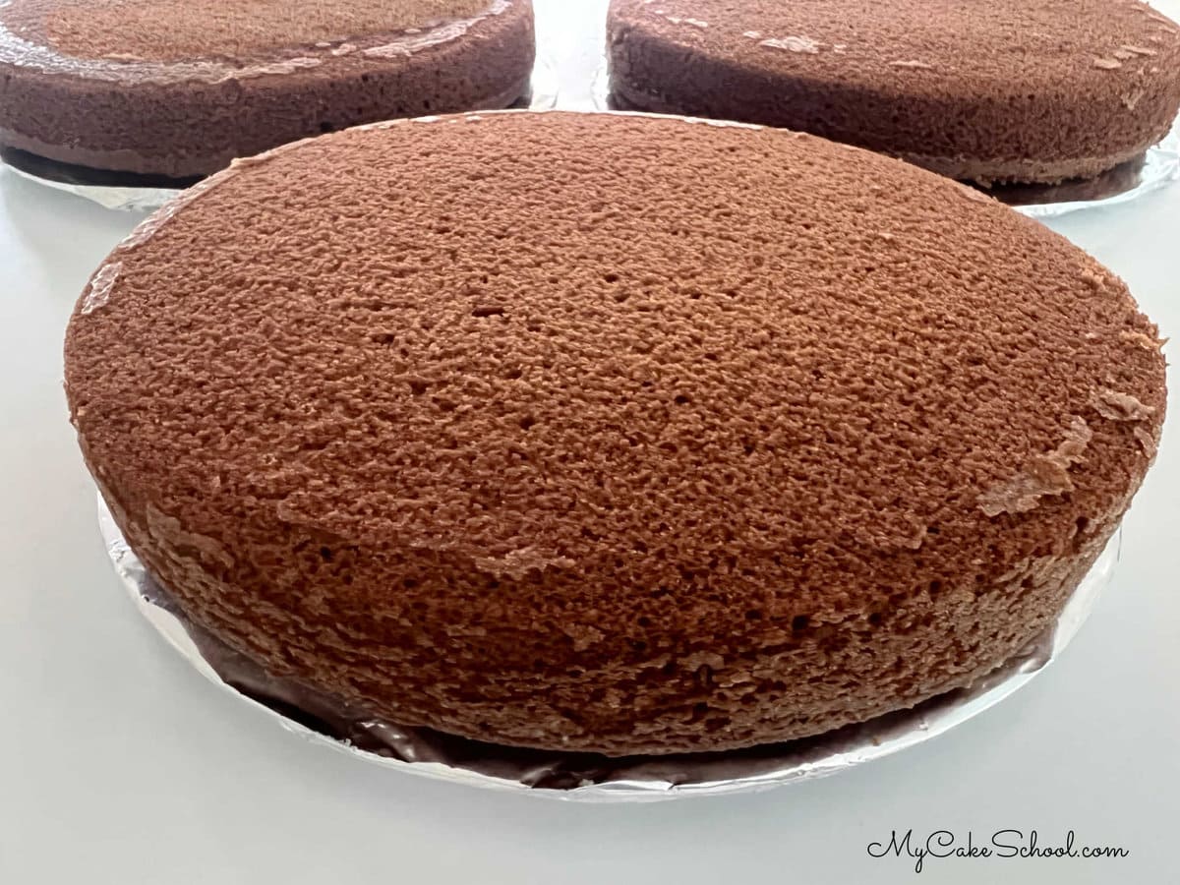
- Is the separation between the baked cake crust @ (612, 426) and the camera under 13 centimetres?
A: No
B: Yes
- A
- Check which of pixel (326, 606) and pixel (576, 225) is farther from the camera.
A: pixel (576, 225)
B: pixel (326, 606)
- A
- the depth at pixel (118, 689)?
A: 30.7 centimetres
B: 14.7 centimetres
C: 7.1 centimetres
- A
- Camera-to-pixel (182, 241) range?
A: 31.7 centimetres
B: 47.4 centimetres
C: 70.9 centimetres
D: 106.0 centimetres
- A
